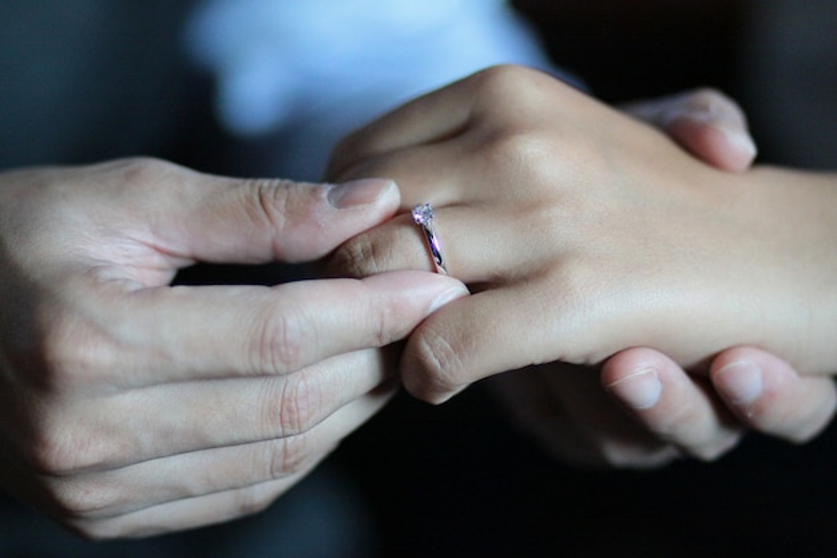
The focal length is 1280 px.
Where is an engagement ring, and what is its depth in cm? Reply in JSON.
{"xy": [429, 234], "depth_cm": 27.4}
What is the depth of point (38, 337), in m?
0.250
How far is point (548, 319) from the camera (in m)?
0.272
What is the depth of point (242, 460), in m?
0.276
